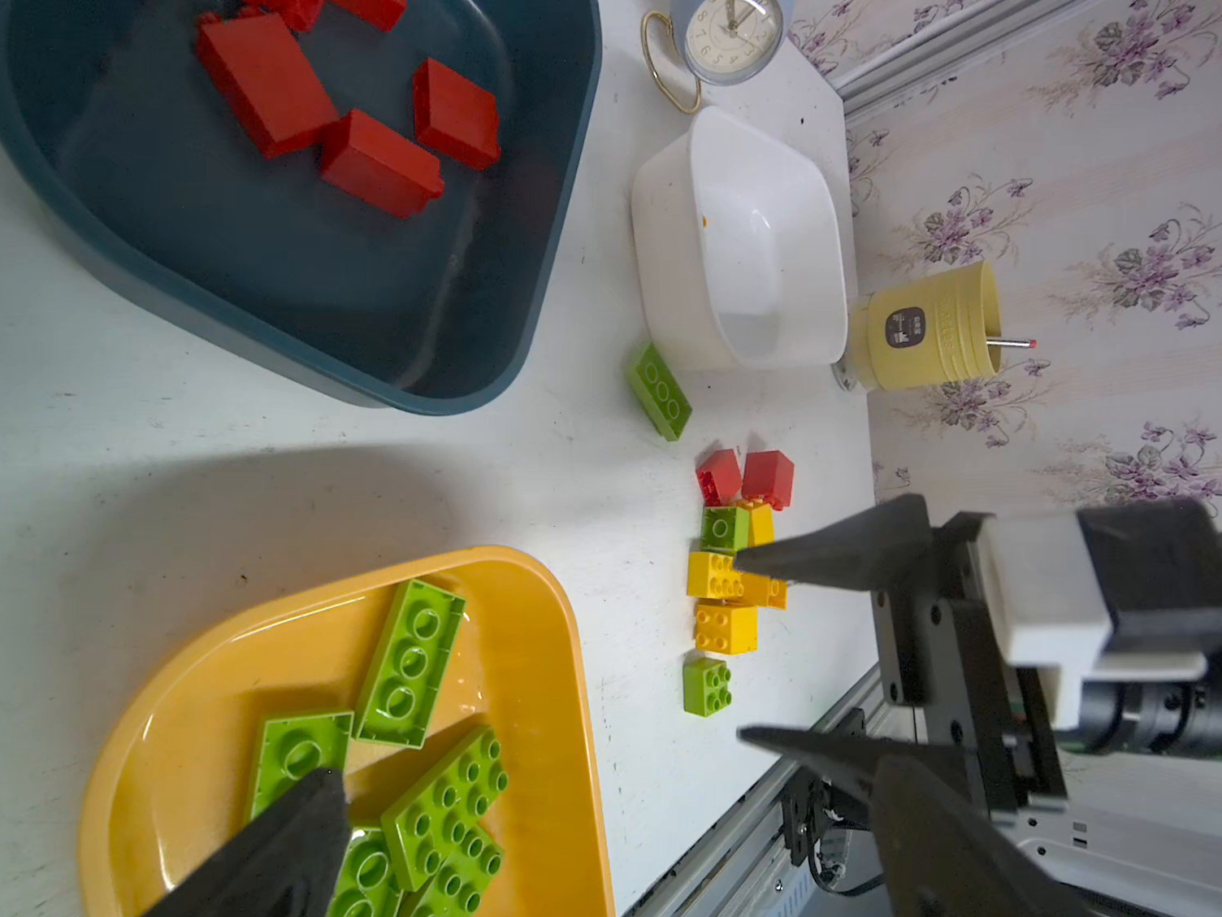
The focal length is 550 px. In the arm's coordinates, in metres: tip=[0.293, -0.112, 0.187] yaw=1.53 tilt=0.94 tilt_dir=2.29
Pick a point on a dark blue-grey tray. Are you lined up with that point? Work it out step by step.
Dark blue-grey tray: pixel (250, 278)
Going straight down, the gripper lands at: (291, 659)
Offset right in the image: about -0.025 m
Offset up in the image: about 0.140 m
Image right, in the arm's axes = (cos(yaw), sin(yaw)) = (cos(1.53), sin(1.53)) = (0.041, 0.999)
Image up, in the arm's axes = (-sin(yaw), cos(yaw)) = (-0.999, 0.041)
Move = offset right * image right + offset up * image up = -0.025 * (0.041, 0.999) + 0.140 * (-0.999, 0.041) = (-0.141, -0.019) m
New position = tip + move = (0.293, -0.112) + (-0.141, -0.019) = (0.152, -0.131) m
Length of the move = sqrt((-0.141)^2 + (-0.019)^2) = 0.142 m
Lined up (within 0.02 m)? 0.142 >= 0.02, so no
